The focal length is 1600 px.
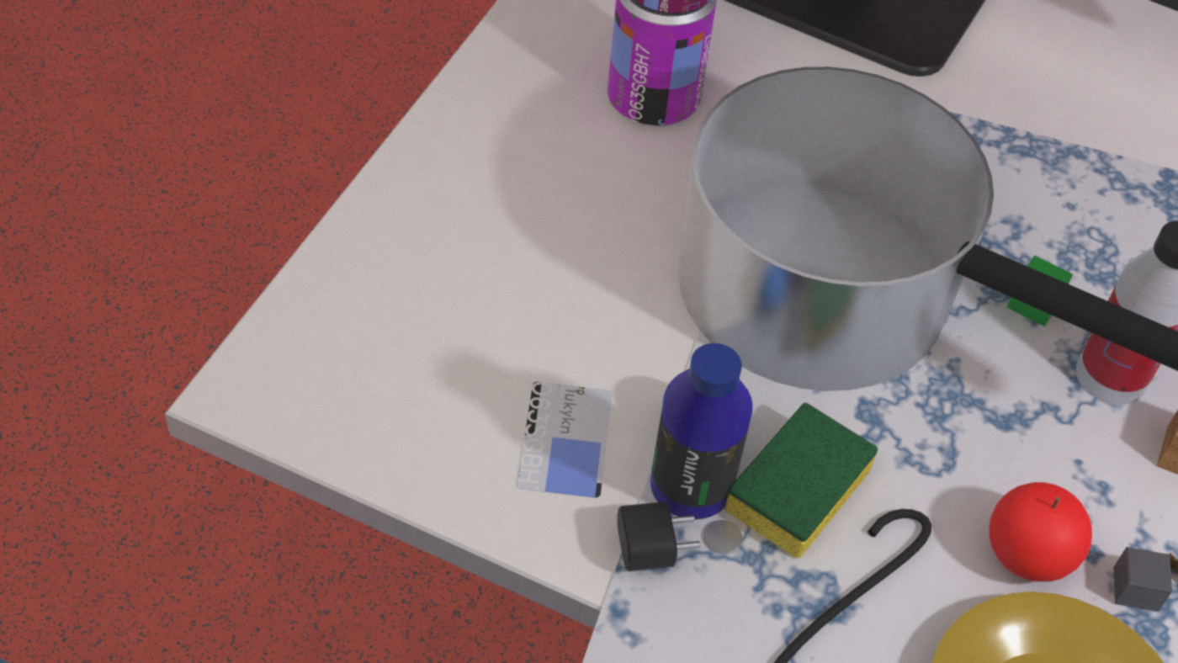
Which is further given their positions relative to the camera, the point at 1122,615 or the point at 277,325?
the point at 277,325

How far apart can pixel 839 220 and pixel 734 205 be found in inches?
3.05

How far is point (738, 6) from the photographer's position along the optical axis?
4.369ft

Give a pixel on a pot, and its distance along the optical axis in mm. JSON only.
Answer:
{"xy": [852, 217], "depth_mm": 1183}

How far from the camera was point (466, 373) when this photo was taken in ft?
3.540

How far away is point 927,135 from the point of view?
1122mm

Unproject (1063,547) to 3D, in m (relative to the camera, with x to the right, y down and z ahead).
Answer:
(0.286, 0.130, 0.964)

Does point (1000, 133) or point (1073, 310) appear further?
point (1000, 133)

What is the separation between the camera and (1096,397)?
109.7cm

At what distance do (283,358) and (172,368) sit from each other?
0.889 m

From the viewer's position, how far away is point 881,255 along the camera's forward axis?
1.162 meters

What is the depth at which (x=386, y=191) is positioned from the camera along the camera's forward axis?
1.178m

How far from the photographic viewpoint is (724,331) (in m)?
1.084

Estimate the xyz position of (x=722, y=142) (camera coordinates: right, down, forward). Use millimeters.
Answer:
(94, -133, 1127)

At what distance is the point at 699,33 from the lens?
1.170 meters

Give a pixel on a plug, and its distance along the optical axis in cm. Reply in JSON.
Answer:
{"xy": [650, 536], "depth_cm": 97.7}

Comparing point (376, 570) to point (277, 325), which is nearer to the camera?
point (277, 325)

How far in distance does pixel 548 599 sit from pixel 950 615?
0.248 meters

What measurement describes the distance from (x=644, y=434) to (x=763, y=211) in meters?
0.220
